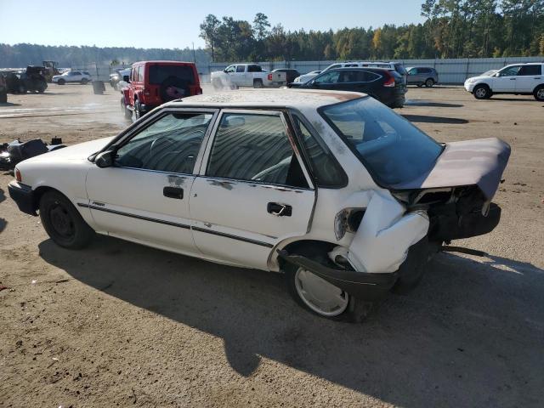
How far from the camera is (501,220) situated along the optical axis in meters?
4.93

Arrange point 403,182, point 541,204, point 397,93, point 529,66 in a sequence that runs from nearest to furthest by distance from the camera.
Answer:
point 403,182 → point 541,204 → point 397,93 → point 529,66

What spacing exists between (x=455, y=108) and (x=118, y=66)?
43884 mm

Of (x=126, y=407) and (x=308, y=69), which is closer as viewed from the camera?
(x=126, y=407)

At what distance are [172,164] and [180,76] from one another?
10.0 meters

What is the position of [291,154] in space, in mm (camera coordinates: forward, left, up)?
(2955, -142, 353)

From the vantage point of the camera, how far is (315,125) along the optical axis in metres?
2.89

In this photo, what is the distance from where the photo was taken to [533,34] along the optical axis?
2584 inches

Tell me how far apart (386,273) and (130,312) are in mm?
1997

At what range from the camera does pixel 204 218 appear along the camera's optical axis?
3277 millimetres

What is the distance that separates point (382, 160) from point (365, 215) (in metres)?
0.58

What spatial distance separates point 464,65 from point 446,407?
43.3m

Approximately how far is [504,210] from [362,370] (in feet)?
12.0

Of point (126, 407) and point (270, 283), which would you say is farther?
point (270, 283)

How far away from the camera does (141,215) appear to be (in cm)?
363

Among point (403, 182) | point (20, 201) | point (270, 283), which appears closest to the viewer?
point (403, 182)

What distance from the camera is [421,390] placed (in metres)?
2.40

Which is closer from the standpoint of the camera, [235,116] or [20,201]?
[235,116]

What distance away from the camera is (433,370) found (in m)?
2.56

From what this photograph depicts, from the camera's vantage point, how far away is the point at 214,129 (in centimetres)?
330

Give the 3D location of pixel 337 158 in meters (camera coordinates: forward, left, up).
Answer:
(2.76, -0.44, 0.30)

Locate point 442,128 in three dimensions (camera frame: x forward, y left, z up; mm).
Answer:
(11656, -4767, 2104)

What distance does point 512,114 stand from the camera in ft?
47.5
